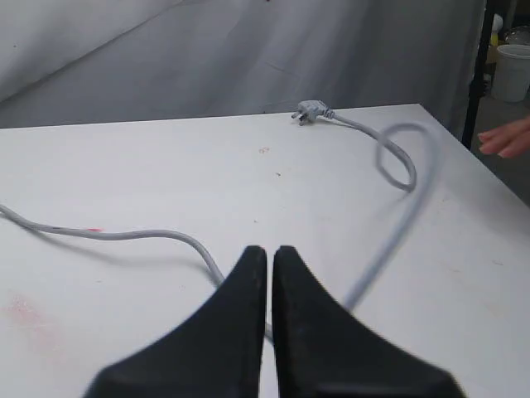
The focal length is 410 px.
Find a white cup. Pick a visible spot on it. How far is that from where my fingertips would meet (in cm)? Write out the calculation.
Where the fingertips would meet: at (269, 295), depth ≈ 12.0 cm
White cup: at (513, 73), depth ≈ 233.1 cm
Forward = object depth − fingertip depth = 233.1 − 12.0 = 221.1 cm
Right of the fingertips ≈ 141.1 cm
Down from the fingertips ≈ -64.2 cm
Straight-line distance = √(forward² + right² + down²) = √(221.1² + 141.1² + (-64.2)²) = 270.0 cm
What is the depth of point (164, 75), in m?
0.945
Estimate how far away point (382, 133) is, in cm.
60.4
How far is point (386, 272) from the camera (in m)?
0.370
